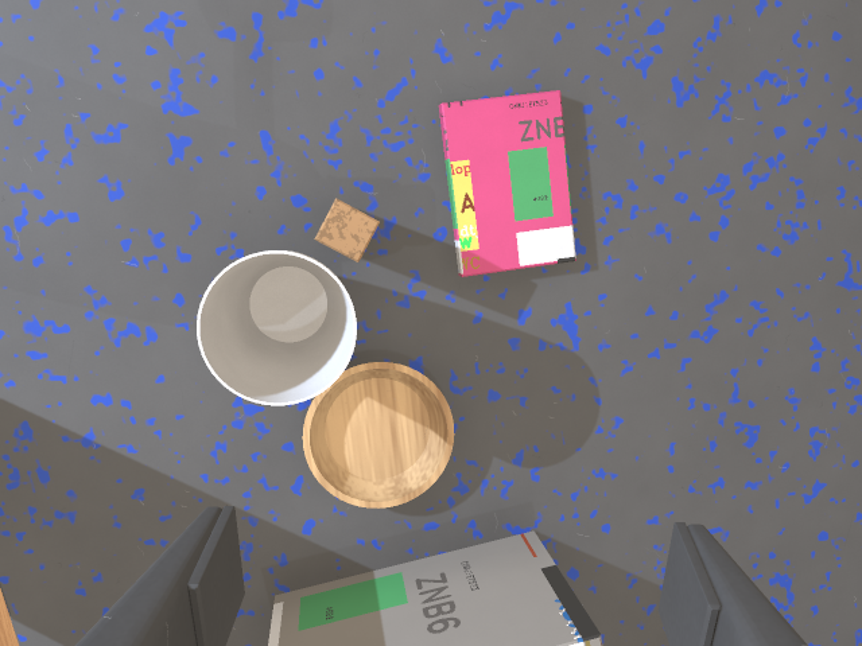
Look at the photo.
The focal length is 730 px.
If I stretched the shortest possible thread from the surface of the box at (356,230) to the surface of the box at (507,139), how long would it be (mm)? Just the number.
37
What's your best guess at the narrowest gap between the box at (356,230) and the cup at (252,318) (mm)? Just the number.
7
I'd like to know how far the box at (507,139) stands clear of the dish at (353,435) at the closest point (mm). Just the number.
48
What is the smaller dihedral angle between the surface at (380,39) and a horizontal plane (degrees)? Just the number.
0
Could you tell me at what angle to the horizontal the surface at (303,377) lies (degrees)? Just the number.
84
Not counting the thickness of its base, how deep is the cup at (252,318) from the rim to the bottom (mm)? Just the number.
73
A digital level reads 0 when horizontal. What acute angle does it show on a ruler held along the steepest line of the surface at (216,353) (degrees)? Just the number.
86
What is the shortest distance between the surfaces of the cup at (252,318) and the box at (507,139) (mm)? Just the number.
59
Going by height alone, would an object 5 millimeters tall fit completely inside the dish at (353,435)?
yes
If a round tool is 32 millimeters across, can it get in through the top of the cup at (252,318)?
yes
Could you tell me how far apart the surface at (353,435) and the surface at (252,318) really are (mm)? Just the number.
73
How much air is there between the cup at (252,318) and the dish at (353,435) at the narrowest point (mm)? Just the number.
16
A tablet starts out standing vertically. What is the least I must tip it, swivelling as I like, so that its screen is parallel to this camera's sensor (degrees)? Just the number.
78
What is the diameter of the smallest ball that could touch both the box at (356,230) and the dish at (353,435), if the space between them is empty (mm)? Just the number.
48
